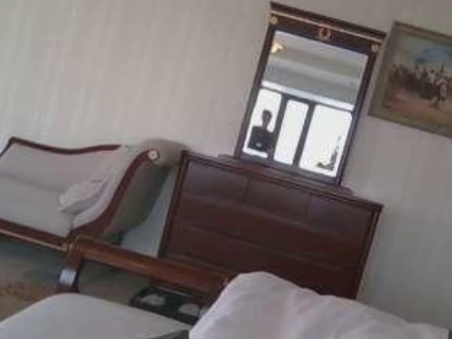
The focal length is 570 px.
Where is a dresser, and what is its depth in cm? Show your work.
Pixel: (239, 216)
Opposite edges: (171, 201), (368, 250)
Size in pixels = √((368 - 171)² + (250 - 201)²) = 203 px
True size ≈ 114.1 cm
Distance = focal length × true size / size in pixels = 570 × 114.1 / 203 = 320.4 cm
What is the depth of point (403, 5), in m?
3.585
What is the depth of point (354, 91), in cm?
360.0
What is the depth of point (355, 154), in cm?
367.8
